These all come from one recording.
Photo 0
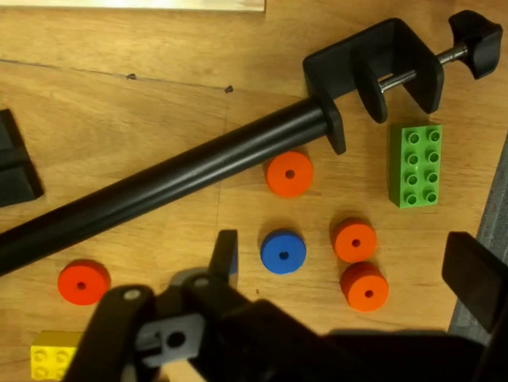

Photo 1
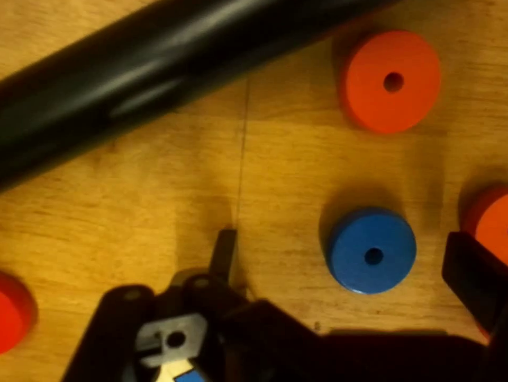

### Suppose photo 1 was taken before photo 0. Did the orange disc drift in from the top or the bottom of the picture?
The top

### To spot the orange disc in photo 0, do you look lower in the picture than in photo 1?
Yes

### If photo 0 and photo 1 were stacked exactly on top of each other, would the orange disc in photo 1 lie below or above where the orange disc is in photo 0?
Above

